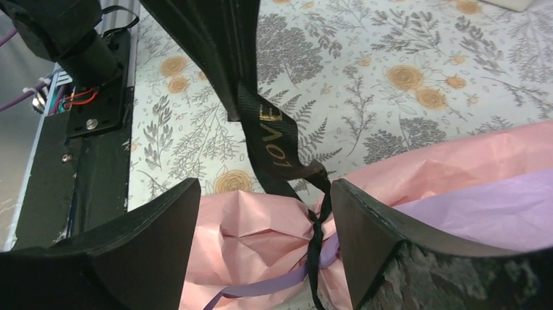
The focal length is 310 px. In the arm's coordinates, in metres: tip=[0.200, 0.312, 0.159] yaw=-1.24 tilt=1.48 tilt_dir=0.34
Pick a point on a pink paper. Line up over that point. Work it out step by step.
Pink paper: pixel (253, 230)
Going straight down, the gripper lands at: (283, 245)
Offset right in the picture ≈ -0.022 m
Offset up in the picture ≈ 0.011 m
Picture right, in the arm's axes = (cos(yaw), sin(yaw)) = (cos(-1.24), sin(-1.24)) = (0.325, -0.946)
Picture up, in the arm's axes = (-sin(yaw), cos(yaw)) = (0.946, 0.325)
Move = offset right × picture right + offset up × picture up = -0.022 × (0.325, -0.946) + 0.011 × (0.946, 0.325) = (0.003, 0.024) m
Goal = tip + move = (0.200, 0.312) + (0.003, 0.024) = (0.203, 0.336) m
Distance to move = √(0.003² + 0.024²) = 0.024 m
Lined up before moving (within 0.02 m)? 0.024 ≥ 0.02, so no
